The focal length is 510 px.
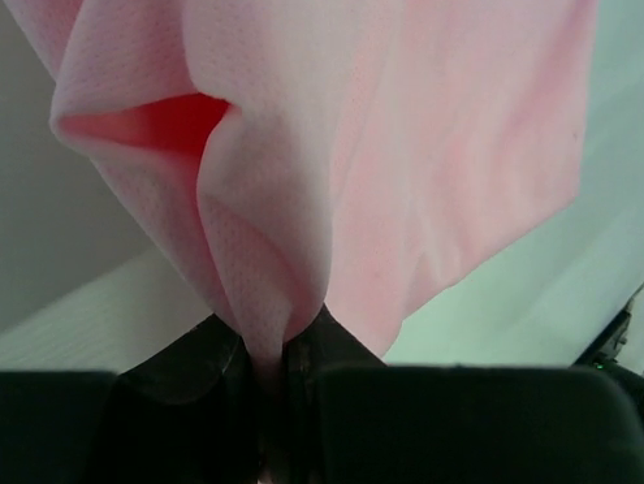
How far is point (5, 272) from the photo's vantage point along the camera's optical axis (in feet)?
0.42

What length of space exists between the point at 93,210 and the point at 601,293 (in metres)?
0.53

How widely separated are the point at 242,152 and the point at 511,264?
0.966 ft

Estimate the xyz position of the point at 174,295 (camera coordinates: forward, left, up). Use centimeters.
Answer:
(16.6, 4.9, -1.8)

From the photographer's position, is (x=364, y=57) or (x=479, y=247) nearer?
(x=364, y=57)

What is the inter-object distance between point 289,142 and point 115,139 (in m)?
0.03

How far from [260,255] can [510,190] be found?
0.19m

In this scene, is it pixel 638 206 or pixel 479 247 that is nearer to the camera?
pixel 479 247

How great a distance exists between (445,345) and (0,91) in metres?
0.28

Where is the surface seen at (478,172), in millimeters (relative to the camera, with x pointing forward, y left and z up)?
(231, -70, 32)

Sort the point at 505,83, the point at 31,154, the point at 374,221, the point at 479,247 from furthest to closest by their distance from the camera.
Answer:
1. the point at 479,247
2. the point at 505,83
3. the point at 374,221
4. the point at 31,154

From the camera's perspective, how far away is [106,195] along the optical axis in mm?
137

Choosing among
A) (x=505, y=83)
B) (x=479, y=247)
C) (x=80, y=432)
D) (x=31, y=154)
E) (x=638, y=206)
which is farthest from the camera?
(x=638, y=206)

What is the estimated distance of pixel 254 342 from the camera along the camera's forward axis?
0.09 metres

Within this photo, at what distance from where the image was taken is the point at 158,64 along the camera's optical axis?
0.09m

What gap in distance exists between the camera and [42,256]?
132 mm

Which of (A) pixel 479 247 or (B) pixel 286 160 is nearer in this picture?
(B) pixel 286 160

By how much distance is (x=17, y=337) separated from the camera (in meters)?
0.14

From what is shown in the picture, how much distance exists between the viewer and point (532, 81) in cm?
23.6

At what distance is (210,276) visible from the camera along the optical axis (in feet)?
0.31

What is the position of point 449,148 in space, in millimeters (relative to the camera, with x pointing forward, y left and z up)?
(214, -53, 39)

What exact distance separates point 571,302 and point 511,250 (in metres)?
0.18

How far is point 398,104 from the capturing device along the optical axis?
0.18 metres
